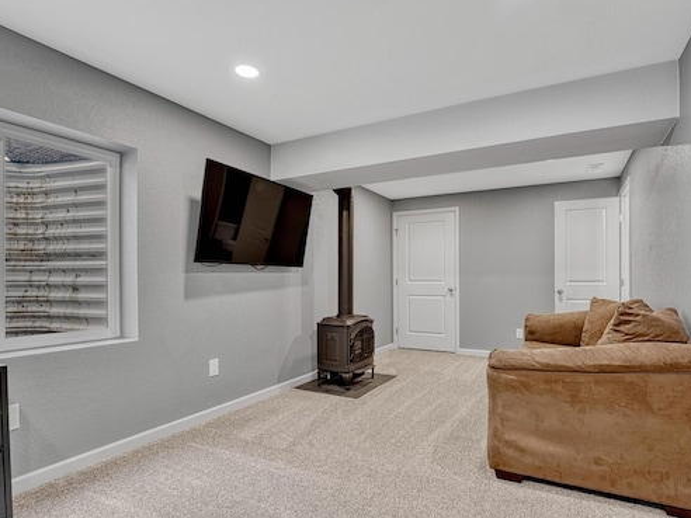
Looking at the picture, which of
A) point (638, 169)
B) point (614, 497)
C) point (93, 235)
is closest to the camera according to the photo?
point (614, 497)

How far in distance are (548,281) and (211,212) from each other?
4131 millimetres

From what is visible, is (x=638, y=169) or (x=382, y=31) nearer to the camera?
(x=382, y=31)

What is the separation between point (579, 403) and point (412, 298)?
4.10 meters

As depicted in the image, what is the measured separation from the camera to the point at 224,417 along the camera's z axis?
10.5 feet

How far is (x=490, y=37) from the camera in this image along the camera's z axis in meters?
2.04

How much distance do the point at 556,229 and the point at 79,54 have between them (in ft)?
15.8

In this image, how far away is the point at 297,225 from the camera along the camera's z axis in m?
3.81

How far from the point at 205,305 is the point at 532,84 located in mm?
2827

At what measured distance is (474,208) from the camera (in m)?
5.44

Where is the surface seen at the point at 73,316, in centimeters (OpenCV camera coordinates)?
(-169, 37, 265)

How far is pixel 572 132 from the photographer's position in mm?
2420

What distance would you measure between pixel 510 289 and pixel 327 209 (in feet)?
8.79

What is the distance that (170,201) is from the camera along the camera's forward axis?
298cm

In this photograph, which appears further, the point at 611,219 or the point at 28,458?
the point at 611,219

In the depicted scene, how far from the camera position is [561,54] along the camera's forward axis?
2.15 meters

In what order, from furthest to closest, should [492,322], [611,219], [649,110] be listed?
[492,322]
[611,219]
[649,110]

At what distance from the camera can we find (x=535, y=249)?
4999 mm

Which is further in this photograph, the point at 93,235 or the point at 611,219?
the point at 611,219

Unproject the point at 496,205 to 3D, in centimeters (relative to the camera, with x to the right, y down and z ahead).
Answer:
(209, -73, 529)

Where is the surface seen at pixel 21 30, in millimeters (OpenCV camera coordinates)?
(-1630, -1160, 2212)

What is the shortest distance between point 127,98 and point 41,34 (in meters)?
0.53

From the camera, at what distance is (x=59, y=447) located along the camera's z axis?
2.35m
